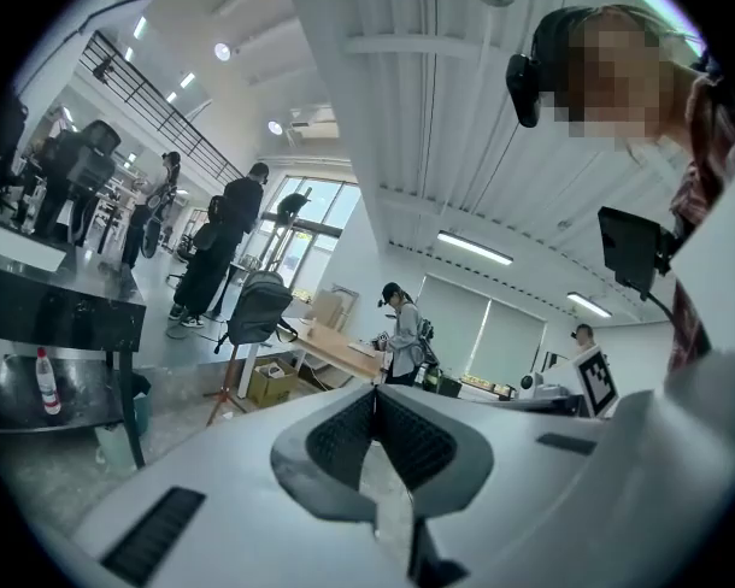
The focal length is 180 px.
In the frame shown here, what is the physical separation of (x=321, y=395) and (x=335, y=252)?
4.759 meters

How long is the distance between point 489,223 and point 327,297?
3.608 m

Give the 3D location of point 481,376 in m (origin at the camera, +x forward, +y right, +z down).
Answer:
(3.686, 2.729, 1.995)

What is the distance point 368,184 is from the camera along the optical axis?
2.313 meters

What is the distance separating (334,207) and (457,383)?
570.7 cm

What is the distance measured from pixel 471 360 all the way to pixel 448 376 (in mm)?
667

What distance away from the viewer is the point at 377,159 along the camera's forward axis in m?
2.020

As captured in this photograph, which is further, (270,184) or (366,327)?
(270,184)

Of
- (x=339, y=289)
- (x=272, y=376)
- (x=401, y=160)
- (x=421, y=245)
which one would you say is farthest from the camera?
(x=339, y=289)

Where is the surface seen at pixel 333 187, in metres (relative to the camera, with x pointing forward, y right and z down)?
(5.392, -1.137, -3.489)

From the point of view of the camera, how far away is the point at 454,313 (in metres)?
4.056

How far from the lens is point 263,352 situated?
5.650ft

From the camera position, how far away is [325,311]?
166.04 inches

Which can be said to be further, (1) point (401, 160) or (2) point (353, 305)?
(2) point (353, 305)

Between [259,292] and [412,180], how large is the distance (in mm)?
2301

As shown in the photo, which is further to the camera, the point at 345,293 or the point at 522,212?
the point at 345,293

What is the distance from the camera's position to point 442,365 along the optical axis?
389.2cm

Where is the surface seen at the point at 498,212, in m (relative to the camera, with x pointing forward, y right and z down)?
(1.965, 1.727, -1.090)

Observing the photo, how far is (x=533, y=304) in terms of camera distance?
3621 mm

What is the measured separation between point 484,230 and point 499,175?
0.881 m

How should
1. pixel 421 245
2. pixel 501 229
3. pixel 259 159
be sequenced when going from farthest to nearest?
pixel 259 159 > pixel 421 245 > pixel 501 229

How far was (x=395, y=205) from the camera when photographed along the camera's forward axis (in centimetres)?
252.6

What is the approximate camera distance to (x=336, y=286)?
14.617 feet
